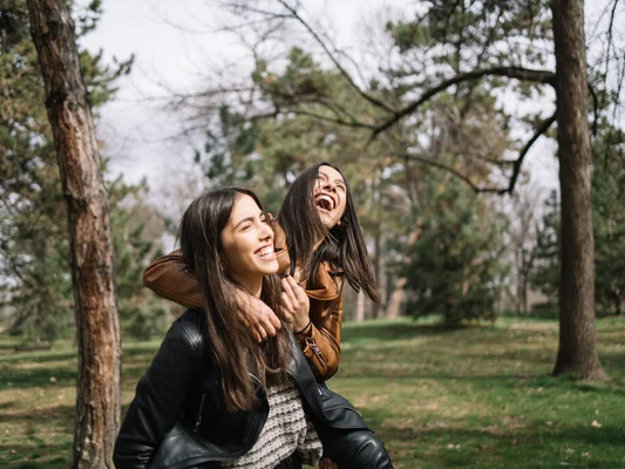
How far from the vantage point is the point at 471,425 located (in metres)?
7.48

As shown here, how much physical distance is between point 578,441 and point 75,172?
16.6 feet

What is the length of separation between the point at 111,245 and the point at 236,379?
3179 millimetres

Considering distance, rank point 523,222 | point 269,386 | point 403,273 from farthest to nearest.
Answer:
point 523,222 → point 403,273 → point 269,386

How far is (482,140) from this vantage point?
89.6ft

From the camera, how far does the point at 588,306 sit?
882 cm

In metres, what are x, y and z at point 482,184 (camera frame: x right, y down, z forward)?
(7.77, -2.28, 30.85)

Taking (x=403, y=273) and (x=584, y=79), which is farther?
(x=403, y=273)

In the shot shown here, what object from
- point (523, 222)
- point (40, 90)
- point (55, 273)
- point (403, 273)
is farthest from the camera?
point (523, 222)

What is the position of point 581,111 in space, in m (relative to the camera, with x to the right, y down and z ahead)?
(3.46, -1.58, 8.71)

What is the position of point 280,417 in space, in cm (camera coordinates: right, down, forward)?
(-12, 69, 254)

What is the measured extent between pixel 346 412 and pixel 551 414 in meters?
5.62

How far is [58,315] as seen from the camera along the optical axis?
15018mm

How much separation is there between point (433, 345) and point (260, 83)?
701 centimetres

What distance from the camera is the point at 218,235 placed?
2.51 m

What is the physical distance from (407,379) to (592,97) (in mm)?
5160

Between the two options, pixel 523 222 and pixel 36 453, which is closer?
pixel 36 453

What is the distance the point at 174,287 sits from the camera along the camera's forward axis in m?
2.55

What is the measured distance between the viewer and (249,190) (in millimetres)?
2658

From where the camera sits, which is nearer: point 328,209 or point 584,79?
point 328,209

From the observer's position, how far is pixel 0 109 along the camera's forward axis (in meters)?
11.1

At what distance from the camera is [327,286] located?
9.52ft

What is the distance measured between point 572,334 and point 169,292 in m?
7.53
